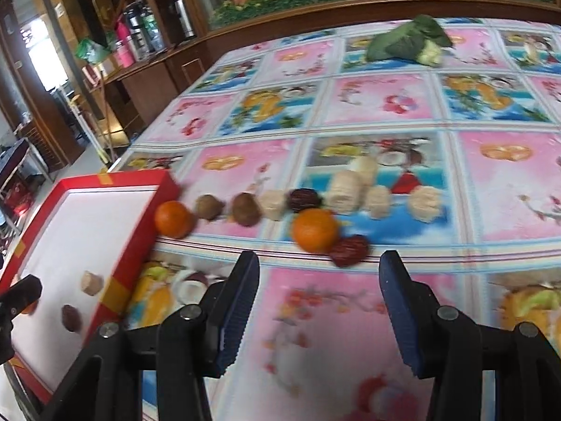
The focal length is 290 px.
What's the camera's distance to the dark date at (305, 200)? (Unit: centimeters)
21.5 cm.
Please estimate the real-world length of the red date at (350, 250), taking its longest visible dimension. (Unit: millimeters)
27 mm.
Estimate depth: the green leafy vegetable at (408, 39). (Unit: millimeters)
365 mm.
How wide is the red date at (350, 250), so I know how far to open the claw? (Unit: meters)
0.019 m.
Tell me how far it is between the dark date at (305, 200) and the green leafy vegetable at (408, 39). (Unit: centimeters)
30.4 cm.
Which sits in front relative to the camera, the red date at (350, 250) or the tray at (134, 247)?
The red date.
